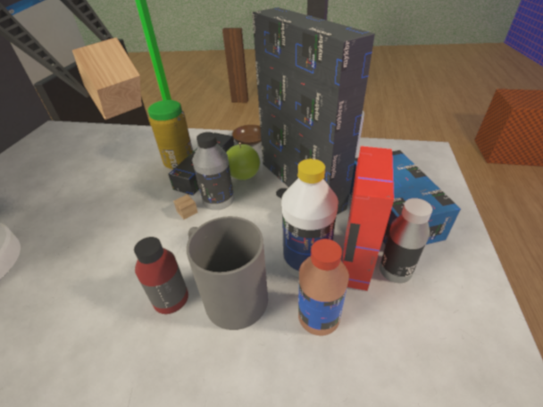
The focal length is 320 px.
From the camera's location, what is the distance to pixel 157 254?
1.178ft

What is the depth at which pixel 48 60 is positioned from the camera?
1.045 feet

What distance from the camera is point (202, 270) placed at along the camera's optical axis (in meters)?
0.324

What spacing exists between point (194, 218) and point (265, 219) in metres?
0.123

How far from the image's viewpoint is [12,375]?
14.40 inches

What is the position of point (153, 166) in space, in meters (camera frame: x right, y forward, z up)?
(-0.248, 0.669, 0.077)

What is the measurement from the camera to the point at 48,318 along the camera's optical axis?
418 millimetres

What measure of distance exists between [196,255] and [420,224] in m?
0.263

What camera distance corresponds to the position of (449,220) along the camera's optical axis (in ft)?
1.501

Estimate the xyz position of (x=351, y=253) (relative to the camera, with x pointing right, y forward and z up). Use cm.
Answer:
(9.6, 38.7, -6.0)

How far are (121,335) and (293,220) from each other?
256 mm

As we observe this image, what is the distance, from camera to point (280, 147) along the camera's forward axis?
563 millimetres

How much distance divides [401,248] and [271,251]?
0.606ft

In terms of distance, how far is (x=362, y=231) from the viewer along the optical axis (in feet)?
1.180

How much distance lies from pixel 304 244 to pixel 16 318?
1.279 feet

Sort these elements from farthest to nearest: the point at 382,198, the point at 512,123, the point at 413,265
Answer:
the point at 512,123 → the point at 413,265 → the point at 382,198

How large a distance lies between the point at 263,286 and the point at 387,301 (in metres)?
0.168

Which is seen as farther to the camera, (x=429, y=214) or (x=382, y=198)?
(x=429, y=214)

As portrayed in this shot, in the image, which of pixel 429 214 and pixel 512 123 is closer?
pixel 429 214

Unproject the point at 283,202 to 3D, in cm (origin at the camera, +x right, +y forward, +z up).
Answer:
(1.5, 39.1, 0.1)

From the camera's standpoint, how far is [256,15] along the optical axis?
468mm

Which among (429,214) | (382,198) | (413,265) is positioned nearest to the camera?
(382,198)
